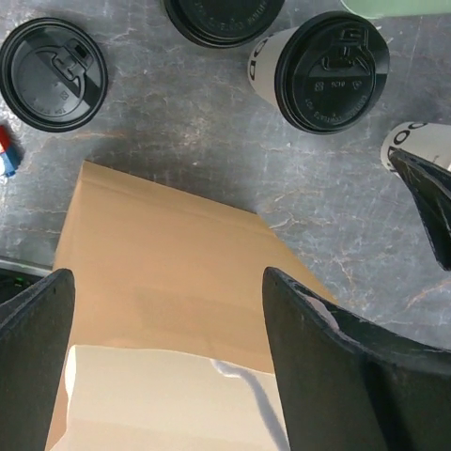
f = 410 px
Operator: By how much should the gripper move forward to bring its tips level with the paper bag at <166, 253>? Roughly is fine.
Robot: It's 3 in.
